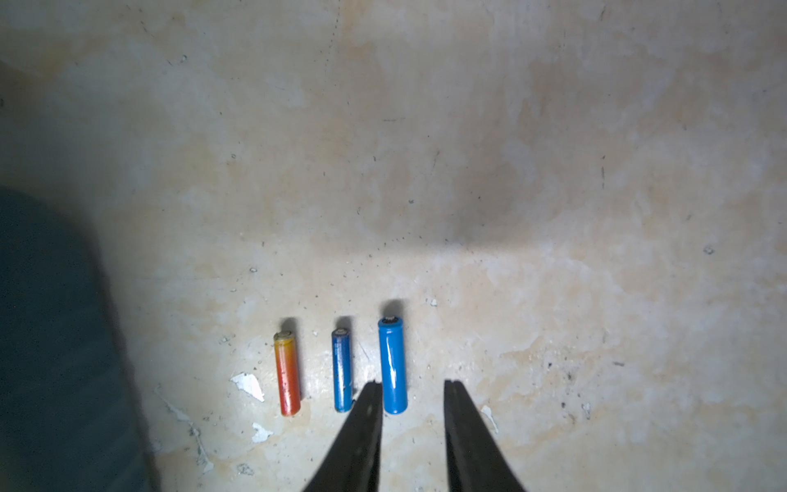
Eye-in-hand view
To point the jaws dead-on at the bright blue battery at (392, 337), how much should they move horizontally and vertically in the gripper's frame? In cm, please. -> left: 0.5 centimetres and down: 2.0 centimetres
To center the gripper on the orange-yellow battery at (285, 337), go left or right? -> left
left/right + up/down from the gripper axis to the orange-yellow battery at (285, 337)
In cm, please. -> left: 6.3 centimetres and down: 2.1 centimetres
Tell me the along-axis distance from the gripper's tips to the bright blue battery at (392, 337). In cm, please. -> 4.8 centimetres
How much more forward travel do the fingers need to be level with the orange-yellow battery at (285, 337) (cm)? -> 4.8 centimetres
